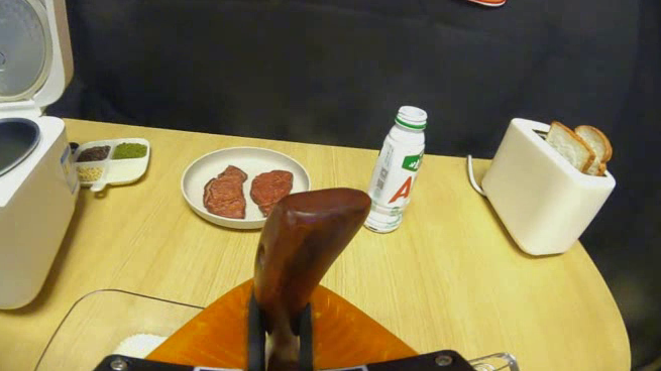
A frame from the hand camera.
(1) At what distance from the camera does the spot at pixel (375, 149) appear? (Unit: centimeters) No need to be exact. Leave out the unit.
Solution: 76
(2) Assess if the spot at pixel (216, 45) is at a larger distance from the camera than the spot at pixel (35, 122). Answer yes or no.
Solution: yes
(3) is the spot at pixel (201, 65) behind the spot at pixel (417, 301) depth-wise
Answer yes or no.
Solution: yes
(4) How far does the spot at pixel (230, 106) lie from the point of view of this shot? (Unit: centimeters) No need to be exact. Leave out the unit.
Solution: 69
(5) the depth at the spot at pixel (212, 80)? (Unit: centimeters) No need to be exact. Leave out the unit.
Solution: 64
